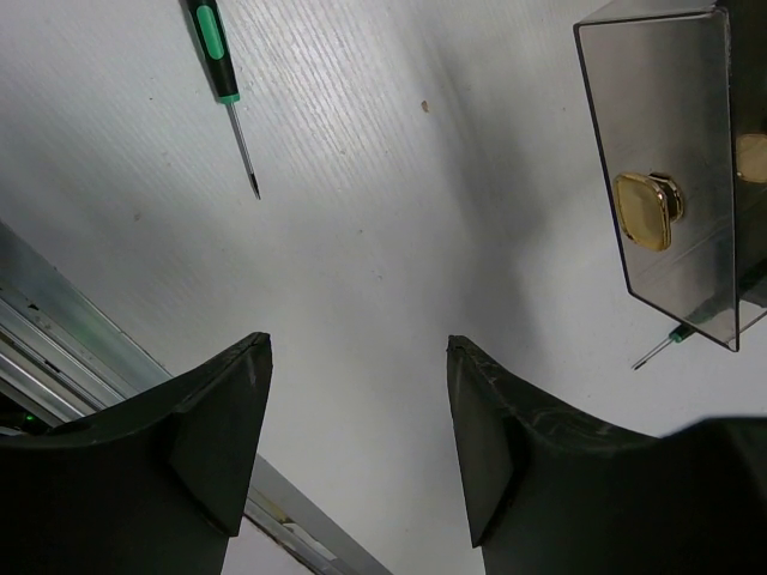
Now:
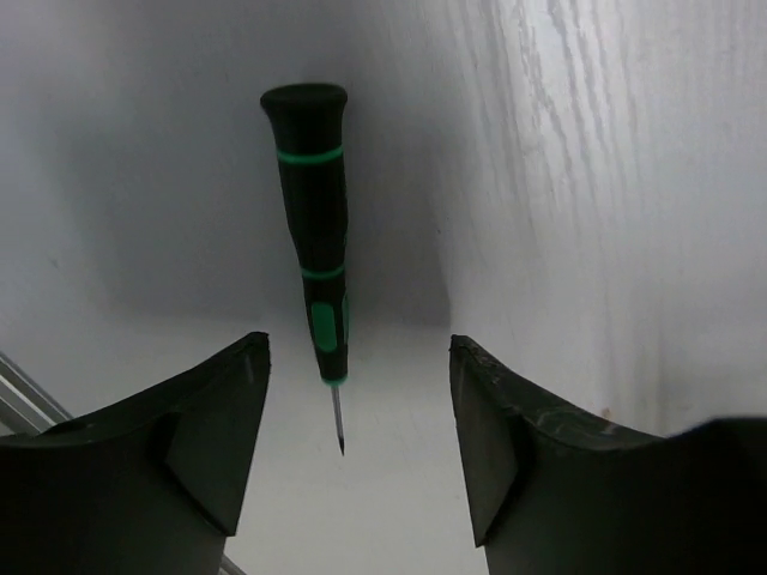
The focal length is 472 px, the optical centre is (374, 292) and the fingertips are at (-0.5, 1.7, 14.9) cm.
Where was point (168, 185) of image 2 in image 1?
out of view
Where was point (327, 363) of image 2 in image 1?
[219, 73]
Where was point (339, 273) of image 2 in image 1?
out of view
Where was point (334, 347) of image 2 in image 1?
[222, 55]
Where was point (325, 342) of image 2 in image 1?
[213, 48]
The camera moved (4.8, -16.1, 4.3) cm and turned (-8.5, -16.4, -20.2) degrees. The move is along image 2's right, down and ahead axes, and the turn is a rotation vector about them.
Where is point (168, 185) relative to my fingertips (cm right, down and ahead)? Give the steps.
Same point in image 1: out of view, so can't triangulate
Estimated depth: about 13.2 cm
Right of the camera = (x - centre x) * depth / focal length = (168 - 374) * 13.2 / 472 = -5.8 cm
Down from the camera = (y - centre y) * depth / focal length = (185 - 292) * 13.2 / 472 = -3.0 cm
Offset = (right, down, depth) - fingertips = (-5.8, -3.0, 13.2) - (-0.5, 1.7, 14.9) = (-5.3, -4.7, -1.7) cm
Is that point where the fingertips would close? no
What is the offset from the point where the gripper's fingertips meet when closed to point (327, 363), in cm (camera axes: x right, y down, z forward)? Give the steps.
Same point in image 1: (219, 73)
Lens distortion: small
With the camera's turn undone = (219, 73) rotated by (8.5, 16.4, 20.2) degrees = (451, -30)
Parallax in y = -30 - 363 = -393 px
Pixels from centre = -30 - 292 = -322 px
Depth = (focal length * move down - pixels from centre * move ahead) / parallax = (472 * (-16.1) - (-322) * 4.3) / (-393) = (-7599.2 - (-1384.6)) / (-393) = -6214.6 / (-393) = 15.8 cm
Right of the camera = (x - centre x) * depth / focal length = (327 - 374) * 15.8 / 472 = -1.6 cm
Down from the camera = (y - centre y) * depth / focal length = (363 - 292) * 15.8 / 472 = 2.4 cm
Offset = (right, down, depth) - fingertips = (-1.6, 2.4, 15.8) - (-0.5, 1.7, 14.9) = (-1.1, 0.7, 0.9) cm
Is that point where the fingertips would close? maybe
